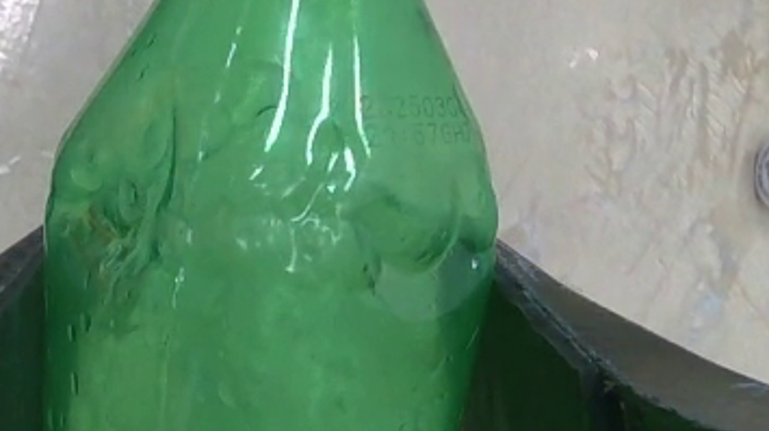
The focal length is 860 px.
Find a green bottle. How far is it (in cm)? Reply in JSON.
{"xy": [269, 213], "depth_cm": 9.3}
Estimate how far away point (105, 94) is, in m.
0.106
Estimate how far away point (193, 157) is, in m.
0.095
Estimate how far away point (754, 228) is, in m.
0.328
